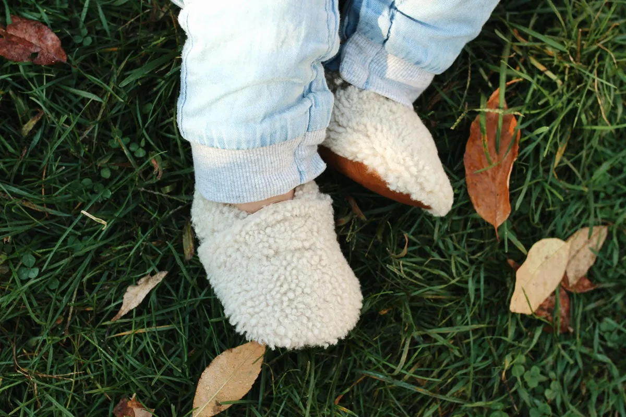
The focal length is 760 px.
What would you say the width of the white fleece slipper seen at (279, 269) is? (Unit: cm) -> 8.7 cm.
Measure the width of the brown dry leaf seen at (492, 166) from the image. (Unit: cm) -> 3.2 cm.
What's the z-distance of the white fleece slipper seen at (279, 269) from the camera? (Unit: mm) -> 424 mm.
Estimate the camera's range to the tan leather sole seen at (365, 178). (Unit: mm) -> 444 mm.
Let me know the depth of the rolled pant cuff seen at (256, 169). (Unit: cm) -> 40.8 cm.
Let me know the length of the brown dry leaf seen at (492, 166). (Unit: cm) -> 9.6 cm.
